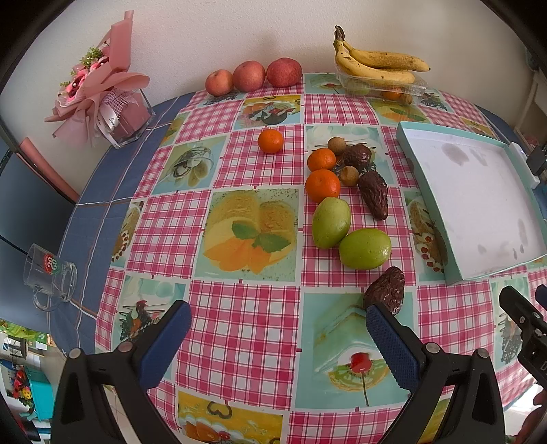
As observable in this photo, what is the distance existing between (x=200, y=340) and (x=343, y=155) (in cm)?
28.2

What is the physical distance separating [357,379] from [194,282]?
0.643 ft

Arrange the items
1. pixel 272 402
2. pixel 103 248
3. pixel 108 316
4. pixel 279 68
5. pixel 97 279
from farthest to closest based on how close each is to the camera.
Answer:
1. pixel 279 68
2. pixel 103 248
3. pixel 97 279
4. pixel 108 316
5. pixel 272 402

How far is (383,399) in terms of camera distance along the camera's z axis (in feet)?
0.445

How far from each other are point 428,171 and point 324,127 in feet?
0.548

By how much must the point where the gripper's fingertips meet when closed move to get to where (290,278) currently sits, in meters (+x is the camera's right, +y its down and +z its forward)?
(0.014, 0.003, 0.073)

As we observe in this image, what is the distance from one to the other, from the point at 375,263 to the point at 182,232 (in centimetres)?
22.5

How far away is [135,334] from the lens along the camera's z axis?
0.198m

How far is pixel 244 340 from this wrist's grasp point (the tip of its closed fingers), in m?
0.086

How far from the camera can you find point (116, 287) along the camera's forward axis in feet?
0.768

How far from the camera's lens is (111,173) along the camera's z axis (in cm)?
36.2

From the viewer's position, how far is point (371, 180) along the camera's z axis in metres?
0.203

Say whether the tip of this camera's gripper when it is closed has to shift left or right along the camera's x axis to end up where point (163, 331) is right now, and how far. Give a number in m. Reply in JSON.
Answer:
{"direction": "left", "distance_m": 0.048}

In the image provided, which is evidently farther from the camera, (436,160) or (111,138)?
(111,138)

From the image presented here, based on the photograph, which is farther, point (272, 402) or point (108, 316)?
point (108, 316)

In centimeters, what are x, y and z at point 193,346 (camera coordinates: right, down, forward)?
(-8.6, 11.0, 18.5)

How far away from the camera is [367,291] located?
169 mm

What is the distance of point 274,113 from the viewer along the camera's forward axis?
0.317 meters

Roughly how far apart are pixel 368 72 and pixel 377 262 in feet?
1.100

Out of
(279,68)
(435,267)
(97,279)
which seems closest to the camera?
(435,267)

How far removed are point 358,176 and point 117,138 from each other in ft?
1.895

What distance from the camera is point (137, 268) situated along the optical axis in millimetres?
239

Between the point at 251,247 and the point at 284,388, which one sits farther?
the point at 251,247

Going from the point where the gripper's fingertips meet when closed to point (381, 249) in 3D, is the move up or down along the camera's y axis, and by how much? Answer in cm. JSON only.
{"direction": "up", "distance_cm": 2.7}

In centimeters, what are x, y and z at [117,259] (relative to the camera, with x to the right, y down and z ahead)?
(-24.5, 2.8, 25.4)

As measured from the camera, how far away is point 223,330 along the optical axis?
0.625ft

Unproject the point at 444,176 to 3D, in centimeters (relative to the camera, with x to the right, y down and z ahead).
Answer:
(23.6, -9.1, 21.5)
